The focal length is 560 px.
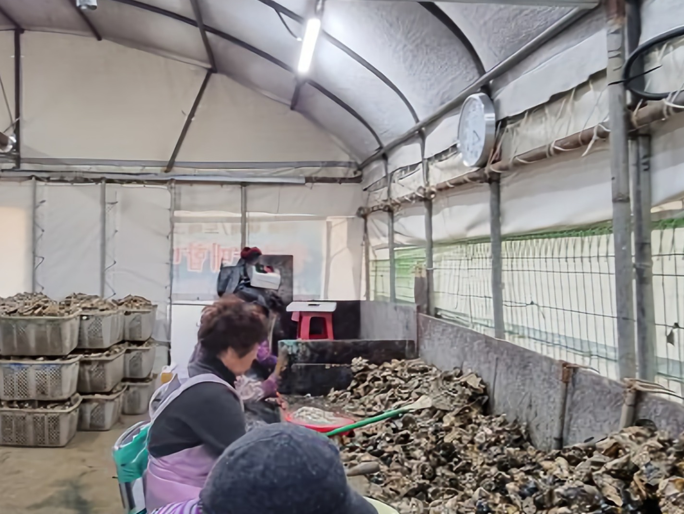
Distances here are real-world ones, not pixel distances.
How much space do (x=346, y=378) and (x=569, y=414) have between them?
1.90 m

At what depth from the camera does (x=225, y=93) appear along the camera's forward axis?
6562 millimetres

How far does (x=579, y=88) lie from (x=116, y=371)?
4.25 meters

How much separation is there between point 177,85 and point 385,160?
2736 millimetres

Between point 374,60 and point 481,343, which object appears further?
point 374,60

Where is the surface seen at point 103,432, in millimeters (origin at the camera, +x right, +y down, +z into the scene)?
(-2138, 1566, 4541)

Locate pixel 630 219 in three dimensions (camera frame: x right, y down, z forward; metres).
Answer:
(0.95, -0.11, 2.15)

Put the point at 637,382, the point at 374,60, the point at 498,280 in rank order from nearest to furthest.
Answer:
1. the point at 637,382
2. the point at 498,280
3. the point at 374,60

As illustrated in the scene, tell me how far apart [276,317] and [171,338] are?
2.44m

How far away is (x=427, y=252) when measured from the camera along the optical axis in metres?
4.51

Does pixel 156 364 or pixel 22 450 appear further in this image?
pixel 156 364

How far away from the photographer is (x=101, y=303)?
523 centimetres

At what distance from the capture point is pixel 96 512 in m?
2.99

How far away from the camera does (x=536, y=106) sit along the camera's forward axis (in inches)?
112

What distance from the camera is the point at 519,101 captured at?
3.00 meters

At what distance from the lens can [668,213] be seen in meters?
2.10

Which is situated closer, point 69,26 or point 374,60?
point 374,60

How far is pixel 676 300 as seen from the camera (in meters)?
2.06

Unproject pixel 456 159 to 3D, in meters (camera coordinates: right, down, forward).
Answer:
(0.68, -0.61, 3.86)

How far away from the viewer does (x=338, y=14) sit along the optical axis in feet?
12.8

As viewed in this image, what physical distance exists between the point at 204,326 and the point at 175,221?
16.3 ft

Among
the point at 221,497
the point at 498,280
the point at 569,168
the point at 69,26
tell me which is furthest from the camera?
the point at 69,26

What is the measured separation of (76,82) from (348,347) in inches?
189
